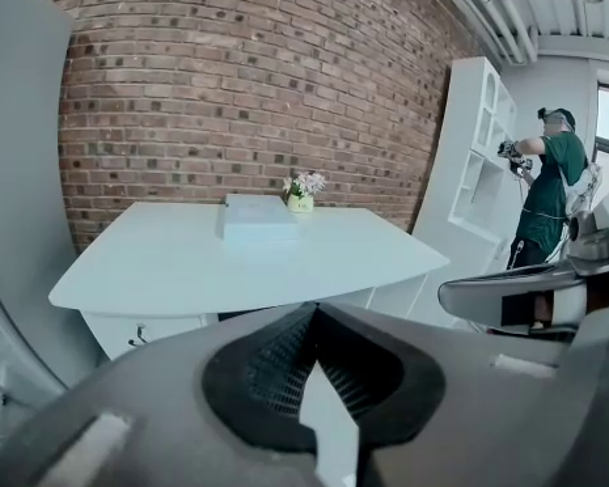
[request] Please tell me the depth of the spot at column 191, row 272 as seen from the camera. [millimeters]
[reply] 448 mm
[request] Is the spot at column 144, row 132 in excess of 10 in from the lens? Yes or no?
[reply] yes
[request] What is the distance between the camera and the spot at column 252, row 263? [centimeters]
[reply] 52.7 cm
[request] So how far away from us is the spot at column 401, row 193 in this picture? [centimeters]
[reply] 127.7 cm
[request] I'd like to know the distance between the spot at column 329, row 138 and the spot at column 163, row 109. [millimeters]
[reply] 759 mm
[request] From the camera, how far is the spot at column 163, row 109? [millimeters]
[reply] 564 mm
